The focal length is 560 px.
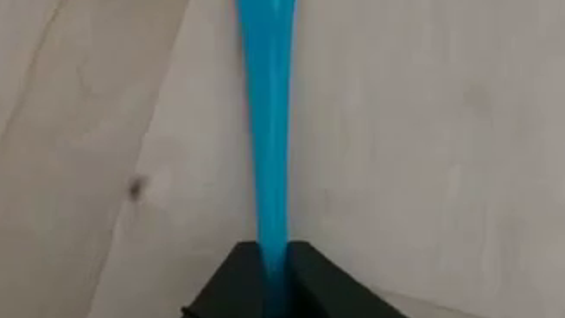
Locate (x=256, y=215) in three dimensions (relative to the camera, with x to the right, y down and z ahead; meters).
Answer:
(-0.005, 0.010, 0.100)

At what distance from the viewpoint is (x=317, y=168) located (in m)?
0.10

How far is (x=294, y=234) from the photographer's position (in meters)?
0.10

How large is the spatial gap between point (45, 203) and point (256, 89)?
4.3cm

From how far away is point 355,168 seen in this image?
105 millimetres

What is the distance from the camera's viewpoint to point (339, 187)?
10.4 centimetres

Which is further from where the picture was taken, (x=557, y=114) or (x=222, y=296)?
(x=557, y=114)

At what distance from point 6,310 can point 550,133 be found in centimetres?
10.6

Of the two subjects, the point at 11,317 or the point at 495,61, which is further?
the point at 495,61

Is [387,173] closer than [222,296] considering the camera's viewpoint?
No

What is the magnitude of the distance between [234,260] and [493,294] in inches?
1.90

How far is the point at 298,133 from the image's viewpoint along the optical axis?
0.342ft

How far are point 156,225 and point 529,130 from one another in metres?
0.07

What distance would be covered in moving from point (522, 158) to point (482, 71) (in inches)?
0.71

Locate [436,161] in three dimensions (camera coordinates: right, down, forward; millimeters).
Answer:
(28, 1, 107)

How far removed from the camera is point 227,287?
0.268 ft

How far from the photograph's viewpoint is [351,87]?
108mm

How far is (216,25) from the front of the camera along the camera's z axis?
0.348 feet

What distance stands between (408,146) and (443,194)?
1.1cm

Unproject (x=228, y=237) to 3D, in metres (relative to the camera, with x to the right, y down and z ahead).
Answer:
(-0.010, 0.014, 0.099)

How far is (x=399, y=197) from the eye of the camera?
10.5 centimetres
